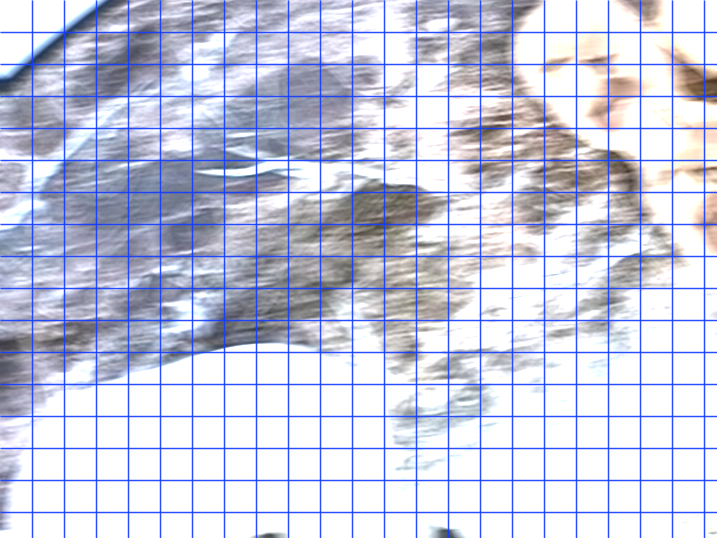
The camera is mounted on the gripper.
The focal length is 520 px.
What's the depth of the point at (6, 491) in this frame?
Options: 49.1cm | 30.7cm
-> 30.7cm
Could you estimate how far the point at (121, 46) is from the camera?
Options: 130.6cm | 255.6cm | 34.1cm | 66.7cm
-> 34.1cm
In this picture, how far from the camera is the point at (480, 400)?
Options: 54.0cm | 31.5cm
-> 31.5cm
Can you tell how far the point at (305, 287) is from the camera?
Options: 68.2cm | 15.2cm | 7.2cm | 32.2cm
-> 32.2cm
